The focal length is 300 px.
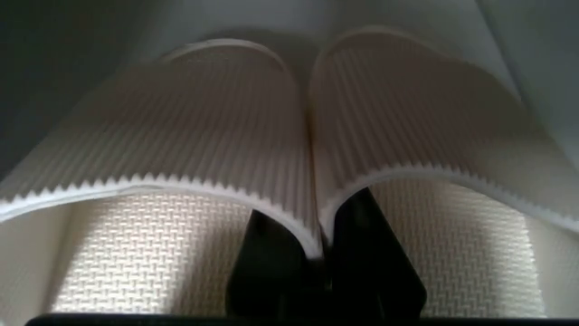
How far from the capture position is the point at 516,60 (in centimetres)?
25.1

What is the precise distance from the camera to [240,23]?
212 millimetres

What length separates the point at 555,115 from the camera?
0.219 m

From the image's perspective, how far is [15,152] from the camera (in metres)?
0.192

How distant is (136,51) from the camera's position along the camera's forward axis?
21.5cm
